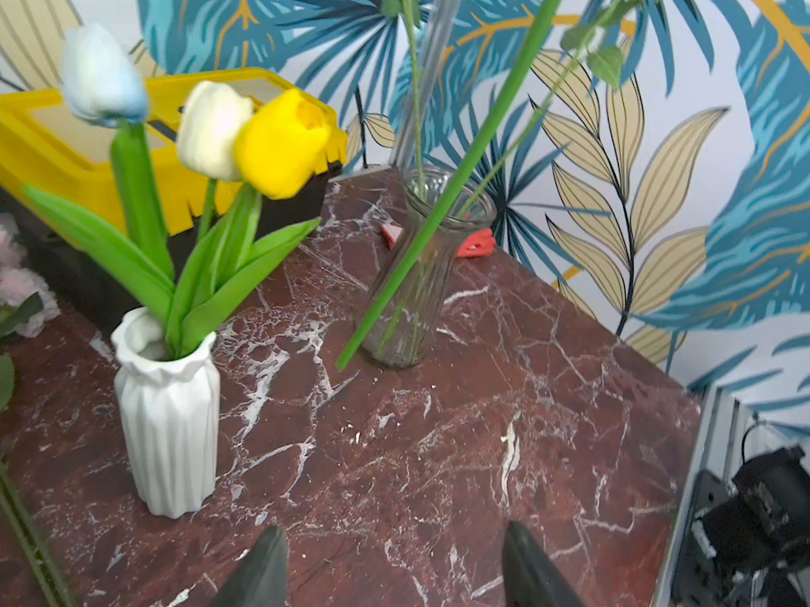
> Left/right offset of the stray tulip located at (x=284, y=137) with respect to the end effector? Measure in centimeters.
left: 4.7 centimeters
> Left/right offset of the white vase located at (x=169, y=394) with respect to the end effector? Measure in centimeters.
left: 13.2 centimeters
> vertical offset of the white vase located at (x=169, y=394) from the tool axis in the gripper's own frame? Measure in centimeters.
down: 6.7 centimeters
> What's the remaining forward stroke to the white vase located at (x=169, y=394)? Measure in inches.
roughly 5.3 inches
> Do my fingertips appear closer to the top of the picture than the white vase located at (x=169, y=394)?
no
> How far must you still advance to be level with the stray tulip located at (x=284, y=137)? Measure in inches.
roughly 5.1 inches
